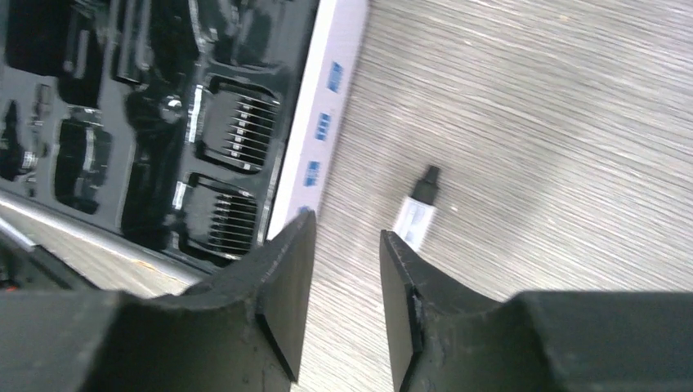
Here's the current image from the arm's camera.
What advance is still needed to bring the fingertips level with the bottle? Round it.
0.06m
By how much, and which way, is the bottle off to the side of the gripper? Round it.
right 0.05m
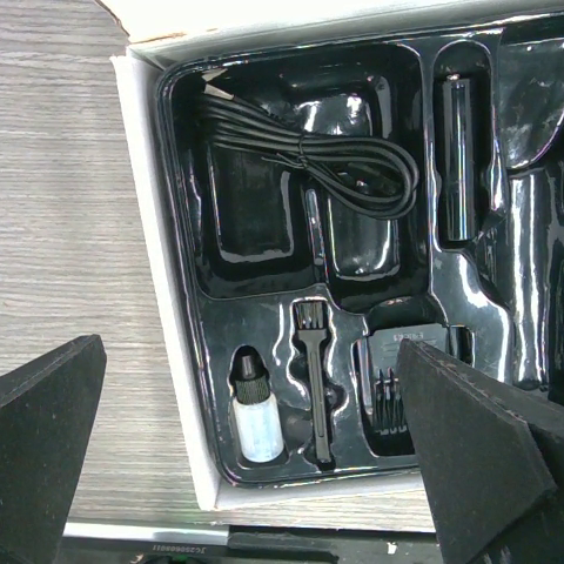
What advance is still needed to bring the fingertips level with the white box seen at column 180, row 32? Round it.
0.11m
